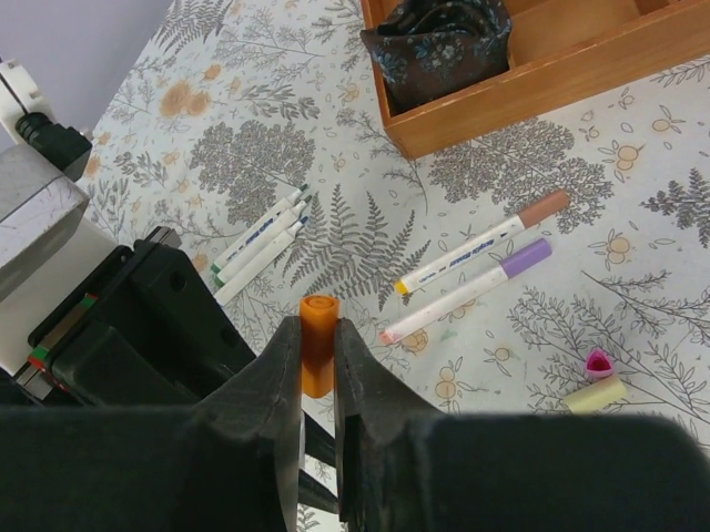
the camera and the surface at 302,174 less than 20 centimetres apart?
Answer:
nope
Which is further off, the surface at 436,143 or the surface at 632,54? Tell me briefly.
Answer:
It would be the surface at 436,143.
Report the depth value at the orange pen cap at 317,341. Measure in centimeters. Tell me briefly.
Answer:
Maybe 14.3 centimetres.
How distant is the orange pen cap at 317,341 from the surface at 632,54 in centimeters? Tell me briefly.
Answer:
It's about 27.5 centimetres.
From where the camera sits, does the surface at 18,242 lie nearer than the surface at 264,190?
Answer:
yep
